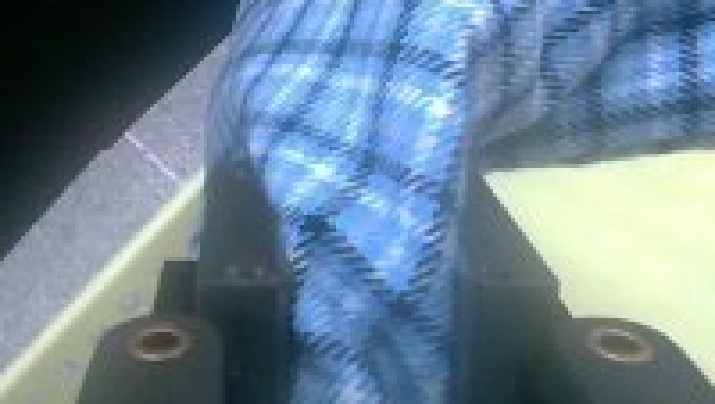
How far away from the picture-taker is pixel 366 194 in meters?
0.084

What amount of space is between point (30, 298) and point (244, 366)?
1.083 meters

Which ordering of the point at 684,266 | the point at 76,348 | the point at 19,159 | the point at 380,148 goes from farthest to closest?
1. the point at 19,159
2. the point at 684,266
3. the point at 76,348
4. the point at 380,148

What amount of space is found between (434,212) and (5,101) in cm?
89.1

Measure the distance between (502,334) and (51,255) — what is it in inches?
42.15

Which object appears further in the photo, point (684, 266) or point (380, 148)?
point (684, 266)

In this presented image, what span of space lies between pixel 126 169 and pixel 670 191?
0.904m

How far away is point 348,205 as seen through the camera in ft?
0.275

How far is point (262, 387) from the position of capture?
0.079 meters

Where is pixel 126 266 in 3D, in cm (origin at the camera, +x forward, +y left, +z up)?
(24.4, 7.4, -2.1)

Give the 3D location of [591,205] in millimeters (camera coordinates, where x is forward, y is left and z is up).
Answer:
(295, -84, -1)

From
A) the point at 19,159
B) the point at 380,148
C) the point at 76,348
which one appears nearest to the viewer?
the point at 380,148

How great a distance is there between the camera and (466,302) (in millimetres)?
80

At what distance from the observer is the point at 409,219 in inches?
3.21

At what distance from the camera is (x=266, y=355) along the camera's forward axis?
7.8 cm

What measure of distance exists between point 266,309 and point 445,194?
0.022 metres

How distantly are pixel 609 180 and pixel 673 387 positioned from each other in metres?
0.239

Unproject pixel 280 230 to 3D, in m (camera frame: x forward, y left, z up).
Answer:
(0.086, 0.009, -0.003)

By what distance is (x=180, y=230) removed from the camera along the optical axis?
0.828 ft

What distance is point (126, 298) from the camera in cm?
24.8

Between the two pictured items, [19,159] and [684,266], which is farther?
[19,159]

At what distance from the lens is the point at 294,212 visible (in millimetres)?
86
